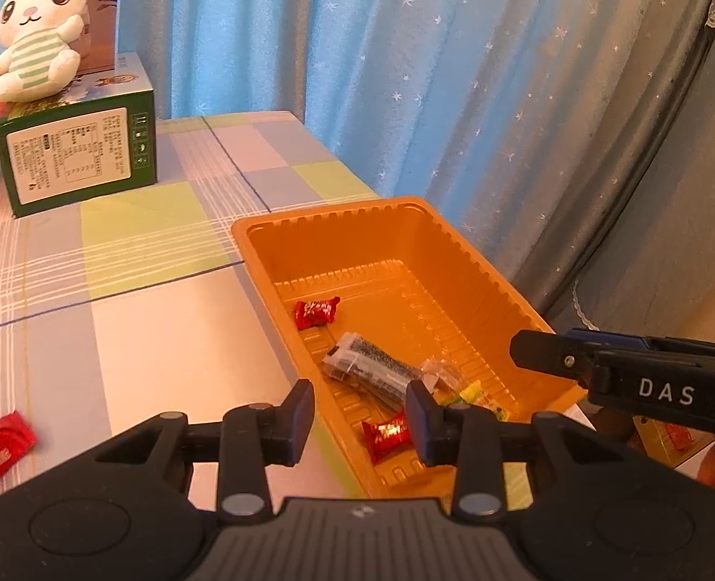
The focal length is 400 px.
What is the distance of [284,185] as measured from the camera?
1.701ft

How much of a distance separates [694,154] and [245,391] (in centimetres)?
109.6

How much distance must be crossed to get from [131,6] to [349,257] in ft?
1.865

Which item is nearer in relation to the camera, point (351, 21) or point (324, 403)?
point (324, 403)

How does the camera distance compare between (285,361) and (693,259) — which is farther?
(693,259)

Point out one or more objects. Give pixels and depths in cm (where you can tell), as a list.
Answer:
- yellow-green candy (473, 394)
- dark packet (372, 367): 31.3 cm
- green box (80, 155): 37.5 cm
- bunny plush (39, 45)
- orange tray (329, 213): 38.2 cm

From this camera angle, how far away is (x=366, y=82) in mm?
784

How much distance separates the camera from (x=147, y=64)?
549mm

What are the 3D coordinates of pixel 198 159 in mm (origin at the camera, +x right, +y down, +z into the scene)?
(-227, -186, 525)

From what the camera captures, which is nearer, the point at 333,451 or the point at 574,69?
the point at 333,451

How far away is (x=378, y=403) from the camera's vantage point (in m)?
0.318

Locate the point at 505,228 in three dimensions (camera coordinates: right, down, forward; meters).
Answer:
(0.435, -0.183, 1.128)

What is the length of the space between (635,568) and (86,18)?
2.128ft

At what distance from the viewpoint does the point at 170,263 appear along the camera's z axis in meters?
0.376

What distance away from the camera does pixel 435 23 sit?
2.189ft

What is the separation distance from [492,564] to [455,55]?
36.23 inches

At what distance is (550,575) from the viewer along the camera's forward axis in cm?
4.1

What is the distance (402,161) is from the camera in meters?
0.897
